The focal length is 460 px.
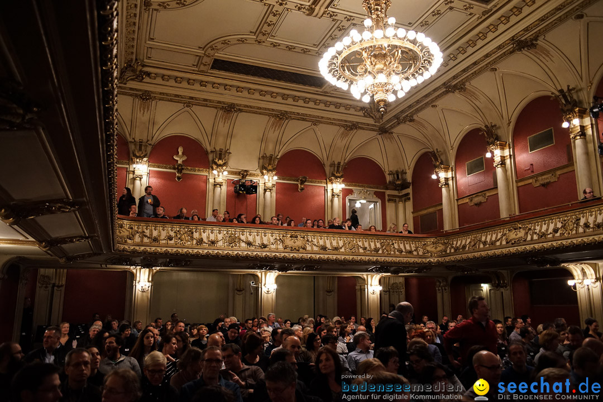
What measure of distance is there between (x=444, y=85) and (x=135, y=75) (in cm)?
935

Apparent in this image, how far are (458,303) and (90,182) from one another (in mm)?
14203

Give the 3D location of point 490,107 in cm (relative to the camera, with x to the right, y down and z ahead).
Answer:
(586, -290, 1439)

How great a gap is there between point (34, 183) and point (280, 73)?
1083 cm

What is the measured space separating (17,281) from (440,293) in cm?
1327

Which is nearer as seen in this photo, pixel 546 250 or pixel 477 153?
pixel 546 250

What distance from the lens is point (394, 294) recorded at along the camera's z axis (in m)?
18.1

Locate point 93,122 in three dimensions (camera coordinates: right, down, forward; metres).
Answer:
(-1.51, -0.57, 3.37)

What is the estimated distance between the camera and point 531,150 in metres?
13.8

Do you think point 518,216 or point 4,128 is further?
point 518,216

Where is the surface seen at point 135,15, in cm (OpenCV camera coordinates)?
(-401, -448, 1120)

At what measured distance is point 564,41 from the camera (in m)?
11.5

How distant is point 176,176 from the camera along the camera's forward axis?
52.4 feet

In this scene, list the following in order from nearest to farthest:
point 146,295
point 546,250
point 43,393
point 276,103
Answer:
point 43,393
point 546,250
point 146,295
point 276,103

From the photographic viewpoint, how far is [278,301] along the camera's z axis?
17656mm

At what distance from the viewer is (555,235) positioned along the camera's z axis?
35.8 feet

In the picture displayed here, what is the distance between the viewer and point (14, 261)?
1114 cm

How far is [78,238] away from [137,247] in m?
3.29

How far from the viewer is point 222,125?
1631 centimetres

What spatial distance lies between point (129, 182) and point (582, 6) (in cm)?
1352

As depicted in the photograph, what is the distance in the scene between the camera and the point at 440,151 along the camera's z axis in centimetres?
1695

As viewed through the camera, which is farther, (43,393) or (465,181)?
(465,181)

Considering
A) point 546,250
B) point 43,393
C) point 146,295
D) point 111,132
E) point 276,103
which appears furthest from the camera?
point 276,103
